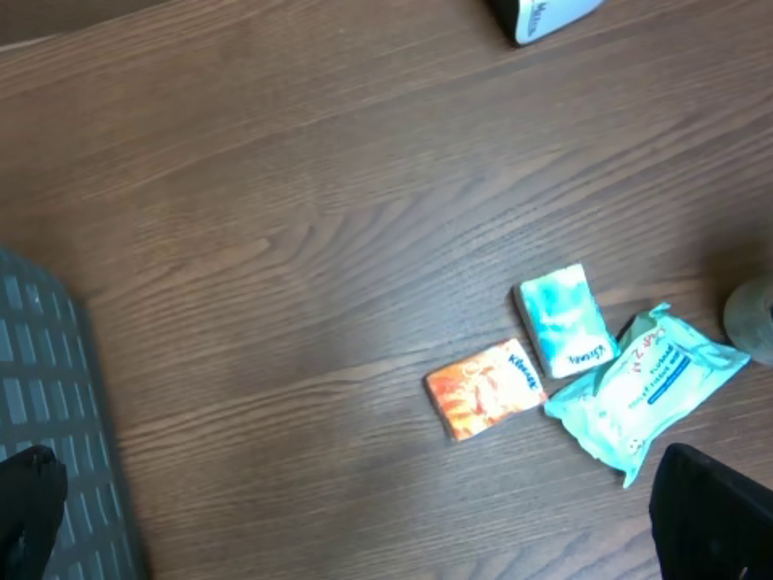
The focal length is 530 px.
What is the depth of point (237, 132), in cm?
46.1
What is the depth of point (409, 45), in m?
0.459
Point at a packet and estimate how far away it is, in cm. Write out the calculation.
Position in the image: (635, 395)
Opposite edges: (584, 447), (696, 331)
Size in the image = √((696 − 584)² + (447 − 331)²) = 161 px
Physical size ≈ 11.7 cm
Depth = focal length × physical size ÷ size in the image = 530 × 11.7 ÷ 161 = 38.5 cm
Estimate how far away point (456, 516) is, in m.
0.392
